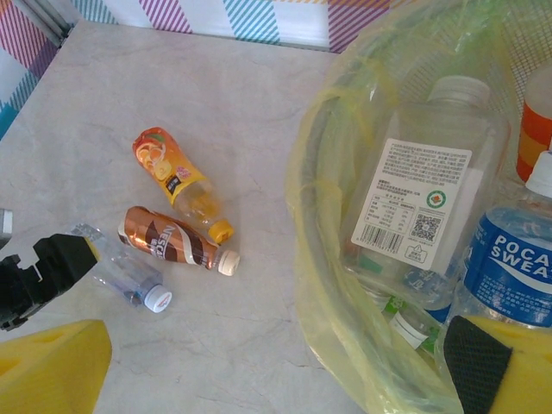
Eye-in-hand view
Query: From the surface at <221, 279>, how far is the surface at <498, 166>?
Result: 34.7 centimetres
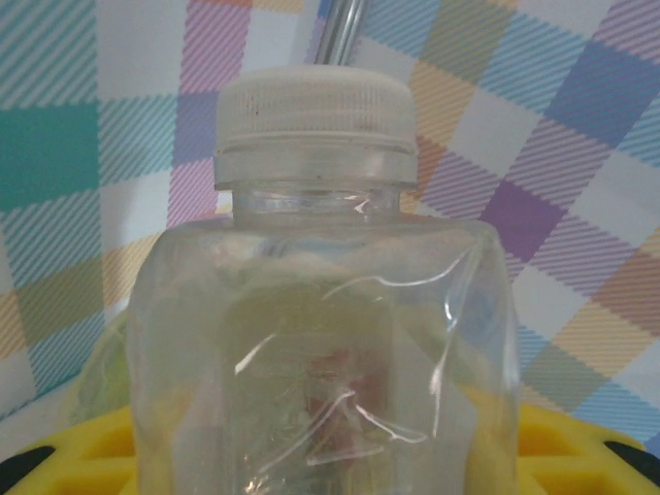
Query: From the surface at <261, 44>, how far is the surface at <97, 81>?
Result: 20.6 centimetres
